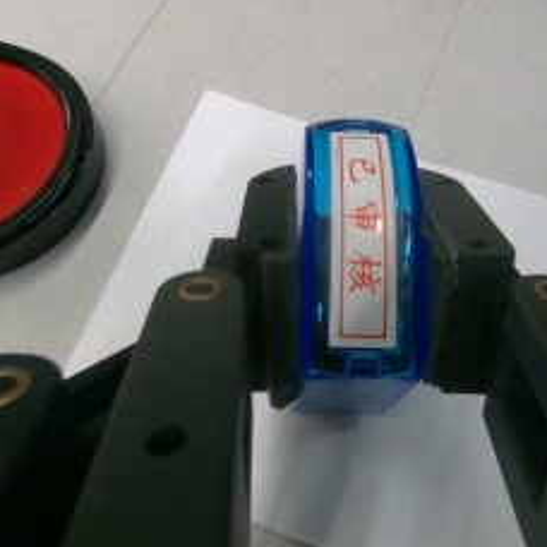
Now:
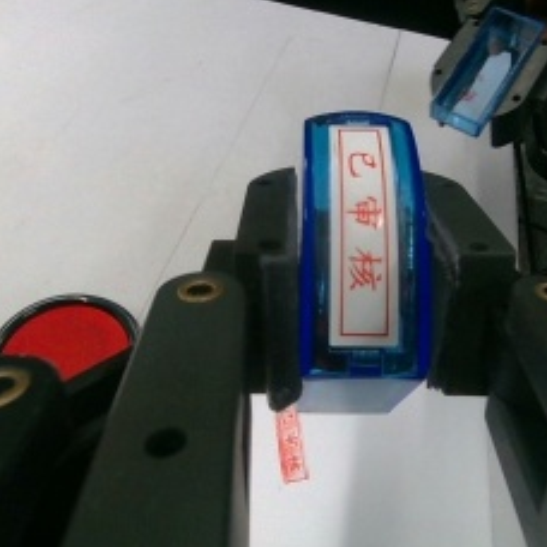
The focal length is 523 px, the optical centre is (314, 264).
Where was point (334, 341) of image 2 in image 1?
moved
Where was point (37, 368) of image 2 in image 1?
on the gripper
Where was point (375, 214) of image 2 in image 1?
moved
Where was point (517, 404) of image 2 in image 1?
on the gripper
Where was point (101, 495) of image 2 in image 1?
on the gripper
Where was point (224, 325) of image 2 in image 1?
on the gripper
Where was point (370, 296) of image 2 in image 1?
moved
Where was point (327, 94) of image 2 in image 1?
out of view
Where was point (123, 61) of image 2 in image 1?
out of view
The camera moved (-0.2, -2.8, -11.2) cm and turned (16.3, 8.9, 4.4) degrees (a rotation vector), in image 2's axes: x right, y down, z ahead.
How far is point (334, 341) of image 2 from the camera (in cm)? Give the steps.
Same point in image 1: it moved, so can't triangulate
Estimated depth ≈ 9.5 cm
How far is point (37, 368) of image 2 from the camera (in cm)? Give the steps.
Same point in image 1: it moves with the camera, so can't triangulate
Estimated depth ≈ 6.4 cm
